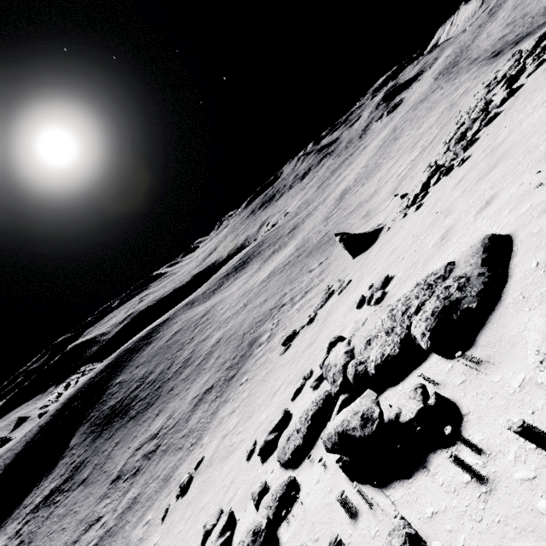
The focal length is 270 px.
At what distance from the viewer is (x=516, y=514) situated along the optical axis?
5.31 feet

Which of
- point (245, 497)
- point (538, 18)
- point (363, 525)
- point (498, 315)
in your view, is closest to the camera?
point (363, 525)

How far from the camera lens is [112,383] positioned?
47.7 meters

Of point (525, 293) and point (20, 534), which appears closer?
point (525, 293)

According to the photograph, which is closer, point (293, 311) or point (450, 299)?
point (450, 299)

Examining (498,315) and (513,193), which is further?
(513,193)

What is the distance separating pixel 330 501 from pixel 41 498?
46296mm

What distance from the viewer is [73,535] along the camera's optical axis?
2108 cm

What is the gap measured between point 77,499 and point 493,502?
121 feet

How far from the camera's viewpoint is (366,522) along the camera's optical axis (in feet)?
8.67

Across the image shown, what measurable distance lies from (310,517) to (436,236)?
259 inches

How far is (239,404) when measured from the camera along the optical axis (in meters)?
15.7

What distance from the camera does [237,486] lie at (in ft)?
25.7

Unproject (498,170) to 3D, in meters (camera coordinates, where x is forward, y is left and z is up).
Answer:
(6.40, -5.29, 2.41)

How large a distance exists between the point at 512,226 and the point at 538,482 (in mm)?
3577

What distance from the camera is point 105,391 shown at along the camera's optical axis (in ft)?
154

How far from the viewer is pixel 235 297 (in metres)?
42.5

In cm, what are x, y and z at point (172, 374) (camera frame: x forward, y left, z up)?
(3319, 1219, -1229)

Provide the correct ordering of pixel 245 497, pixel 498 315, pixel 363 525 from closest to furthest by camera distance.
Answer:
pixel 363 525 < pixel 498 315 < pixel 245 497

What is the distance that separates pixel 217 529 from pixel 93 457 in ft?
115

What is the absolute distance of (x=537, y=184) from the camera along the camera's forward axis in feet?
13.6

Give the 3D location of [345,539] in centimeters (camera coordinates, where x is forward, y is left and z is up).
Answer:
(274, -73, -267)

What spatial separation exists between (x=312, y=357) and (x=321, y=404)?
5093 millimetres
